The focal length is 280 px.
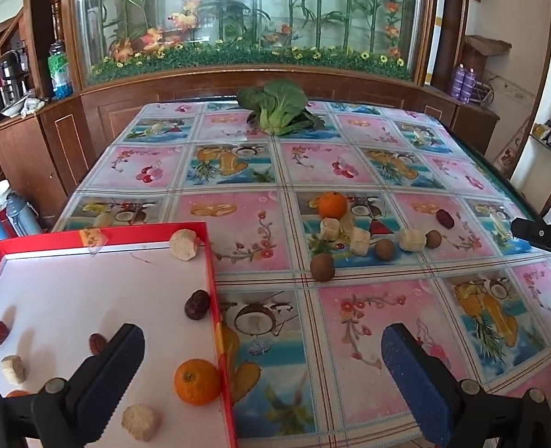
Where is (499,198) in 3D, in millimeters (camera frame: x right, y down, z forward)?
(436, -59, 417)

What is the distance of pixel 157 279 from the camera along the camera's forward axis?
0.775 feet

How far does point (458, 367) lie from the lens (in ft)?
0.609

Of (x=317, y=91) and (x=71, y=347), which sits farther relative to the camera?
(x=317, y=91)

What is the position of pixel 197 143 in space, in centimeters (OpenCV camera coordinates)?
(-13.3, -14.2, 46.3)

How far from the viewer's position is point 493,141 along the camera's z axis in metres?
1.337

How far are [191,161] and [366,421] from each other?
1.300ft

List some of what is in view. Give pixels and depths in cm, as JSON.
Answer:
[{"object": "red-rimmed white tray", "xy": [100, 270], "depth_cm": 23.2}, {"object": "orange tangerine", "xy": [332, 205], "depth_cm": 30.5}]

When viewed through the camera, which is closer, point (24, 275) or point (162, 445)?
point (162, 445)

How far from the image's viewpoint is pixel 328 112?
23.58 inches

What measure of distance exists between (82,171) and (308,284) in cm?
151.3

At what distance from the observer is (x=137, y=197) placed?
33.7 cm

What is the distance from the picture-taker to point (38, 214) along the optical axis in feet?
3.966

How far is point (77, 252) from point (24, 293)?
0.251 ft

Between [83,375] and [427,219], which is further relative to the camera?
[427,219]

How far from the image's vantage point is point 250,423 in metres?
0.155

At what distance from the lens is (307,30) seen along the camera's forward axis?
115.0 cm

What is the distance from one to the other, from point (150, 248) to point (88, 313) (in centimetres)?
9.2
